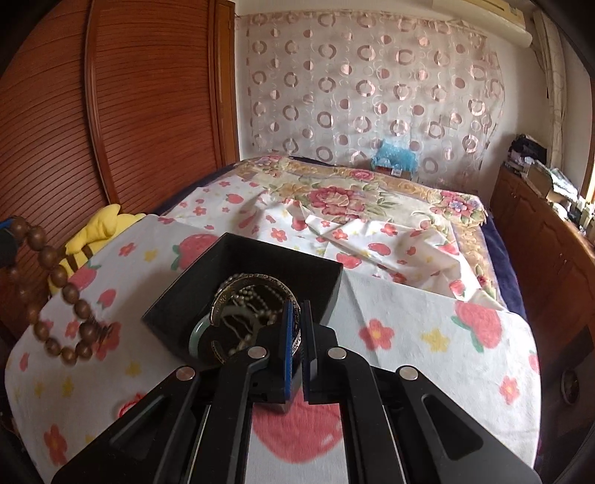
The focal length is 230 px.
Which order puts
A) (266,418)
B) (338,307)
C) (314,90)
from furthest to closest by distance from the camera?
(314,90)
(338,307)
(266,418)

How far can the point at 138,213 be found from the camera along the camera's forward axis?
0.80 m

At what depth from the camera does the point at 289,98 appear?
5.489 ft

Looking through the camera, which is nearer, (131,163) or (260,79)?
(131,163)

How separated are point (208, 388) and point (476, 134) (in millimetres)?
2086

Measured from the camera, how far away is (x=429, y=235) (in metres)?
0.66

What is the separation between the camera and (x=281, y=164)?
1.27 meters

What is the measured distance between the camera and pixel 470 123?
1183 millimetres

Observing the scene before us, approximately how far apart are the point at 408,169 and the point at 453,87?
0.84 m

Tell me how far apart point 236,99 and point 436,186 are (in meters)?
1.99

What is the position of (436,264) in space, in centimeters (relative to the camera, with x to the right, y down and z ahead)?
(39.0, 3.8, 55.6)

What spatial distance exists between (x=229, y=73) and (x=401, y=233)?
2019 mm

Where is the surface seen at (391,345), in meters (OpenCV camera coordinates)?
(0.089, 0.088, 0.189)

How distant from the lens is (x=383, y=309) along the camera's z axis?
222mm

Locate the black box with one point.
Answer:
[242,268]

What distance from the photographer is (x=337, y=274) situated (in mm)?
190

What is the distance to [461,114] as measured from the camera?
46.68 inches

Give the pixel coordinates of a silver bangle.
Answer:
(257,294)

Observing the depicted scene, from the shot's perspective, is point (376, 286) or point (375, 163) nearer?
point (376, 286)
